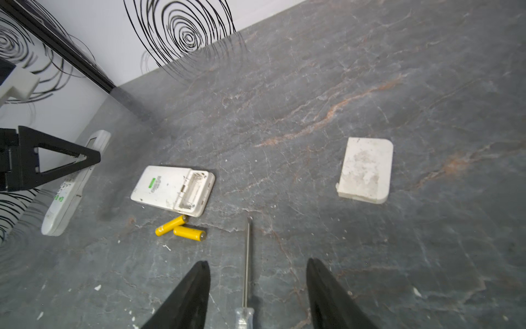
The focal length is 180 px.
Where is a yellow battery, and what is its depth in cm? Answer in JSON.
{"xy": [179, 221], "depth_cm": 22.3}
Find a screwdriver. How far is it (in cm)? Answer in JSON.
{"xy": [243, 312], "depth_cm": 15.5}
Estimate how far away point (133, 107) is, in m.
0.50
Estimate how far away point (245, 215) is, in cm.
19.8
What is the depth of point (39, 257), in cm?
34.2
